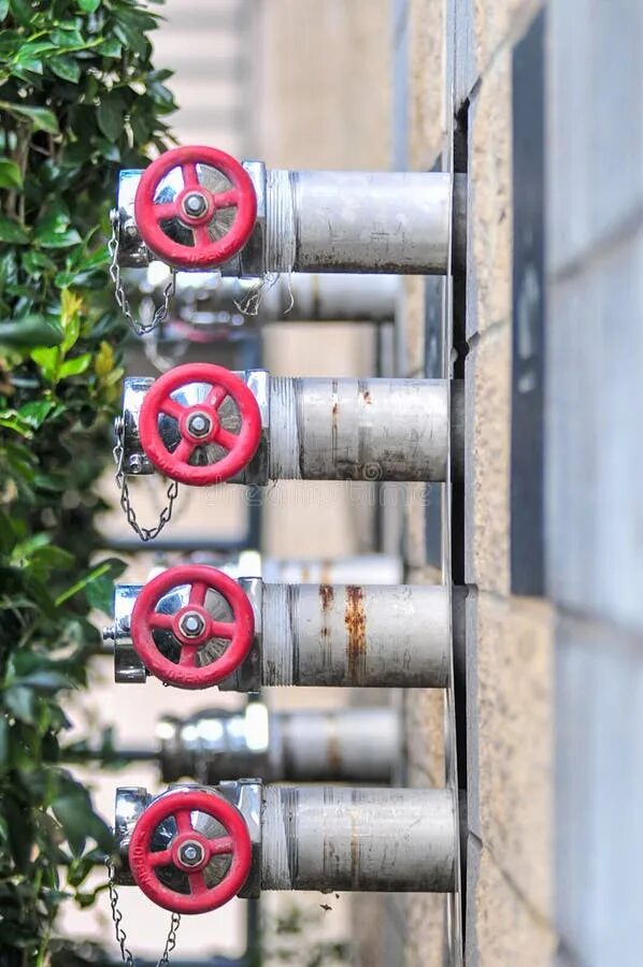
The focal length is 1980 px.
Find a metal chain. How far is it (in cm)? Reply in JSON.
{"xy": [120, 289], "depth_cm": 146.3}
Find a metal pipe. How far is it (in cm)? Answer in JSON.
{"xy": [320, 222], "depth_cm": 144.1}
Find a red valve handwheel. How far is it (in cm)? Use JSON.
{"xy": [198, 848], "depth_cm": 139.7}
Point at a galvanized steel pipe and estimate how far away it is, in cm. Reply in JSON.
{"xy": [282, 745], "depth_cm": 196.6}
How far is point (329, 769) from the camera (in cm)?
202.9
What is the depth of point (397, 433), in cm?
143.9
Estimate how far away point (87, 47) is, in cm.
151.6
